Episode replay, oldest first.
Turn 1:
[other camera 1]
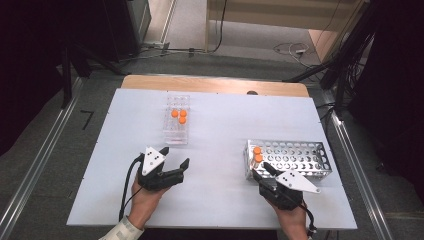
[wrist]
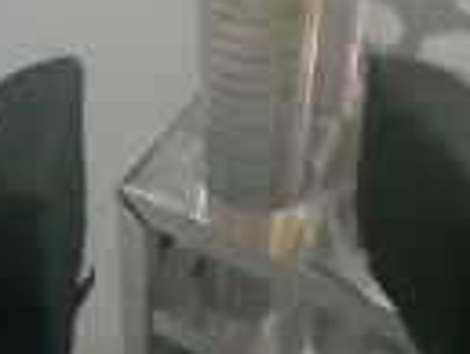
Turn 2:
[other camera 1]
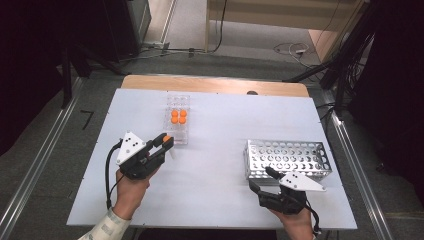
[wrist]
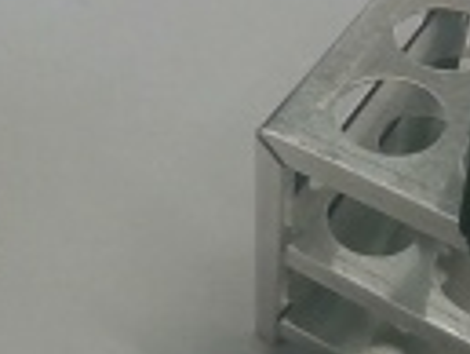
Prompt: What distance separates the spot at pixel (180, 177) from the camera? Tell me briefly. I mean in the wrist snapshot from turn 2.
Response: Somewhere near 22.8 centimetres.

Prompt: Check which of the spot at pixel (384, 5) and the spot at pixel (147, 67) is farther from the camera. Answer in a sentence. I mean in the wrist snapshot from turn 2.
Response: It's the spot at pixel (147, 67).

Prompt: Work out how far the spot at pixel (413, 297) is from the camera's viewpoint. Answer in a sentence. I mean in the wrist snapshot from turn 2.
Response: Its depth is about 15.2 centimetres.

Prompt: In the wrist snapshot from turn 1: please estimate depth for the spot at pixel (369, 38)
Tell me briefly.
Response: Approximately 15.8 centimetres.

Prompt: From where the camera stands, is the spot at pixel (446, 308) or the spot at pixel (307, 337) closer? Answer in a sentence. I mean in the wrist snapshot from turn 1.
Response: The spot at pixel (446, 308) is the nearer one.

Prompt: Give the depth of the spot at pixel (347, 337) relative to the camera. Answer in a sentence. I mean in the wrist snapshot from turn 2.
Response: The depth is 18.2 centimetres.

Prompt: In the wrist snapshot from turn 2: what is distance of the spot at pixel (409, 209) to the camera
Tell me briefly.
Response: Maybe 13.2 centimetres.

